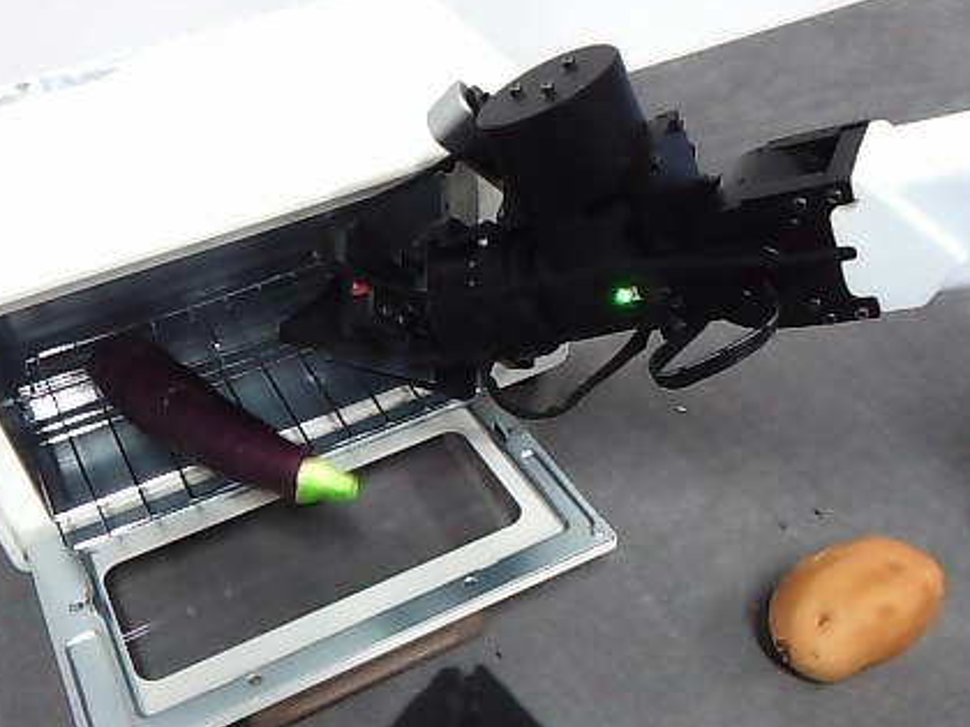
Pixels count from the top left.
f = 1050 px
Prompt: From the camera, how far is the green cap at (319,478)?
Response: It's roughly 55.7 centimetres from the lens.

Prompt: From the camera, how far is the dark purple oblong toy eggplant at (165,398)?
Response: It's roughly 57.8 centimetres from the lens.

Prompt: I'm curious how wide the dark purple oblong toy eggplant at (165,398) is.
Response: Close to 3.6 centimetres.

